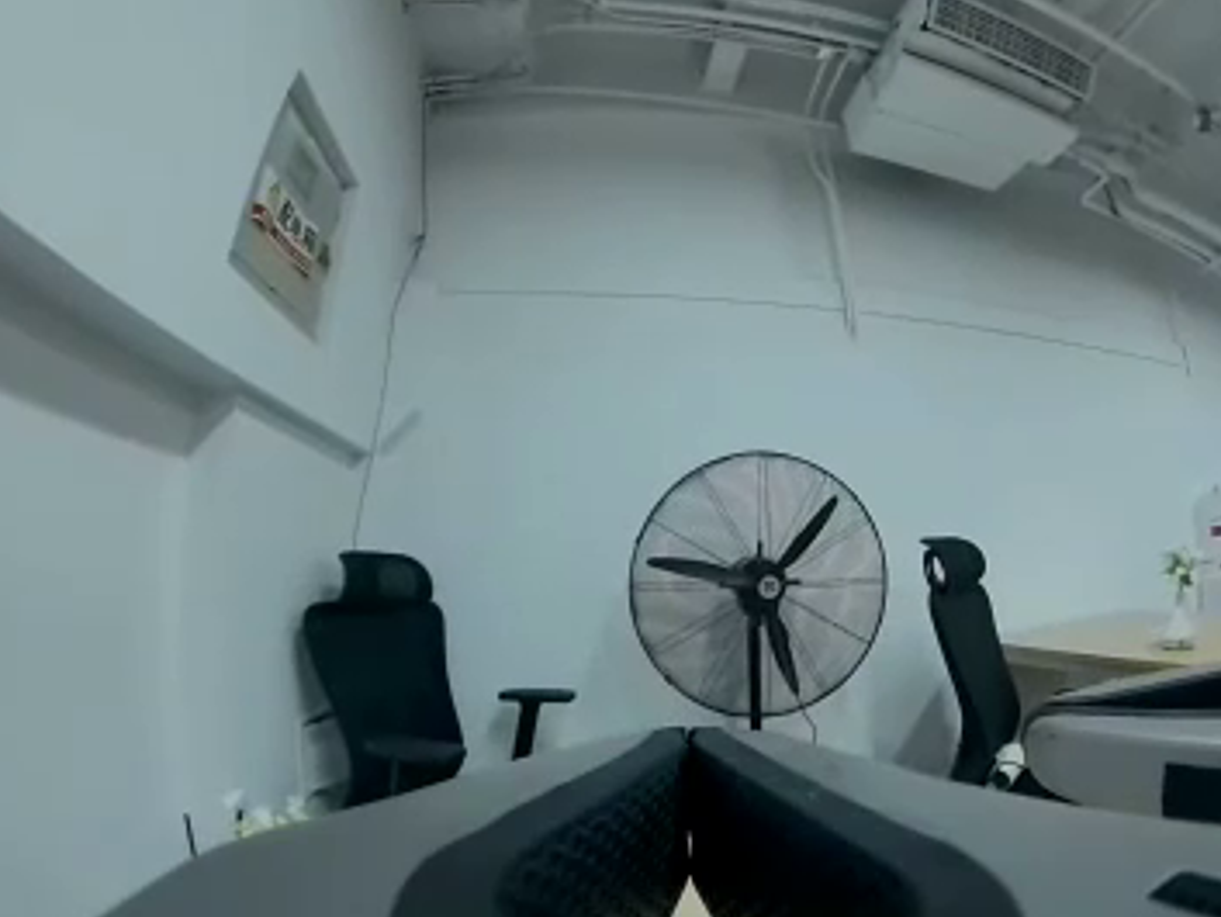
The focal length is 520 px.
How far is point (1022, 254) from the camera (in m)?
2.45
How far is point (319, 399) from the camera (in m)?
1.24
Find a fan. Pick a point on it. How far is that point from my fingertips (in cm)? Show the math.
Where the fingertips would meet: pixel (713, 717), depth ~ 11.0 cm
Fan: pixel (755, 579), depth ~ 151.4 cm
Ahead = object depth - fingertip depth = 151.4 - 11.0 = 140.4 cm
Right of the fingertips ~ 22.4 cm
Down from the fingertips ~ 25.0 cm
Straight-line distance = sqrt(ahead**2 + right**2 + down**2) = sqrt(140.4**2 + 22.4**2 + 25.0**2) = 144.4 cm
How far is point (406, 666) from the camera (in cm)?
140.0
